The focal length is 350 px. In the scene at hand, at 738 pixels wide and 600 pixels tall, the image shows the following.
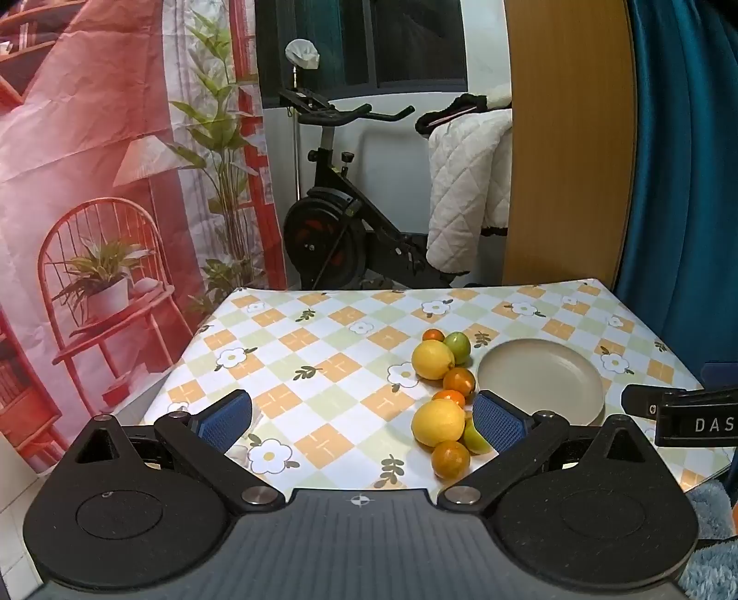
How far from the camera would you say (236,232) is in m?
1.143

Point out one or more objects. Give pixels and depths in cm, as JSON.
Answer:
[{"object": "lemons", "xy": [432, 359], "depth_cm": 46.4}]

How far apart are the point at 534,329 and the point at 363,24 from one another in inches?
65.65

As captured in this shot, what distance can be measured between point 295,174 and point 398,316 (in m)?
1.337

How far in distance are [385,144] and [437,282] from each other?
69.3 centimetres

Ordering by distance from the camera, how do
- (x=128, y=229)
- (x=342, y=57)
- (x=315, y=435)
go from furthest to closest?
(x=342, y=57), (x=128, y=229), (x=315, y=435)

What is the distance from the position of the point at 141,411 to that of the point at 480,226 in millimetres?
1231

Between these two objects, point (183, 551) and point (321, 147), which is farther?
point (321, 147)

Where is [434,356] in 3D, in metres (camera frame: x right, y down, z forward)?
(0.101, 0.060, 0.464)

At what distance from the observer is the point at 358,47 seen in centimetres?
138.8

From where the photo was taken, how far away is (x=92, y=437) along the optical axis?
0.071 meters

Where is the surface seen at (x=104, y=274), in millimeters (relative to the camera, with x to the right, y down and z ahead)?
(-710, -105, 760)

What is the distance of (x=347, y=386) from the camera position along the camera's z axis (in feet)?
1.626

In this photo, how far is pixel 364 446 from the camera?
400mm

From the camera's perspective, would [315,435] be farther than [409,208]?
No

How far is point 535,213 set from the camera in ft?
2.452

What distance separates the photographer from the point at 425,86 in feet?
4.210

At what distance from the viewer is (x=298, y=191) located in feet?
5.592
